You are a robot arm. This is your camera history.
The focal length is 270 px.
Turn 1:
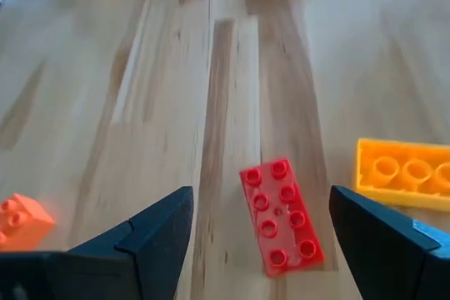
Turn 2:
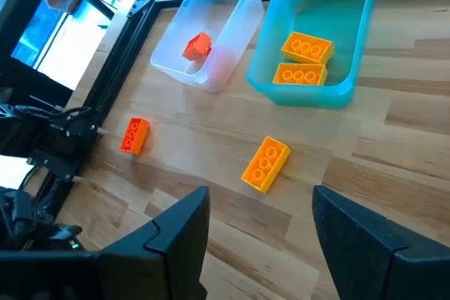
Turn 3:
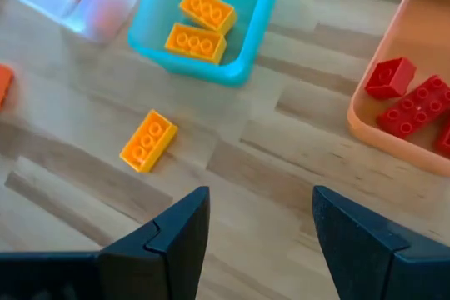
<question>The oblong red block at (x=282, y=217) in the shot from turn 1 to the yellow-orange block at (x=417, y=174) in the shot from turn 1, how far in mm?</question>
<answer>80 millimeters.</answer>
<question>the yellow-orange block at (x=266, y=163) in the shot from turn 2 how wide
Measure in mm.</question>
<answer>39 millimeters.</answer>
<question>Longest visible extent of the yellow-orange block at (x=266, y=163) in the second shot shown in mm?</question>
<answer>66 millimeters.</answer>
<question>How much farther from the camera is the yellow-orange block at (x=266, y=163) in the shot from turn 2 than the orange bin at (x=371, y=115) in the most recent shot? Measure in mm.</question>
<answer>68 millimeters.</answer>
